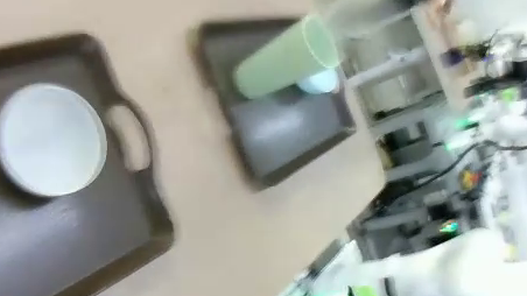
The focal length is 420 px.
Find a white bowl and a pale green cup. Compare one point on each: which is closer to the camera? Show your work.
White bowl: at (49, 134), depth ≈ 41.7 cm
Pale green cup: at (303, 50), depth ≈ 59.6 cm
Compare the depths: 41.7 < 59.6
Closer to the camera: white bowl
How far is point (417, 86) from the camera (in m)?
3.72
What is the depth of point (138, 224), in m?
0.49
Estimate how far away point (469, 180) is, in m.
2.38
